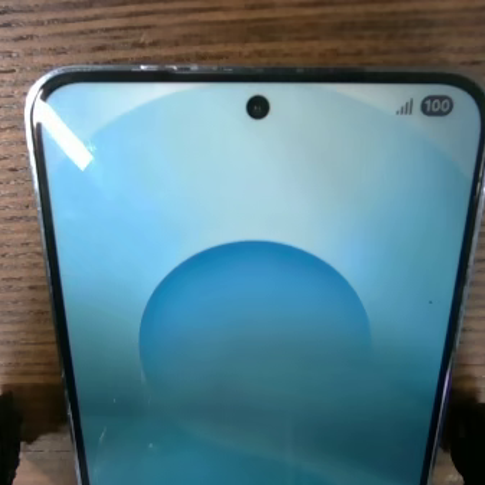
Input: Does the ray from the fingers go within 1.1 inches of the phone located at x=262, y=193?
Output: no
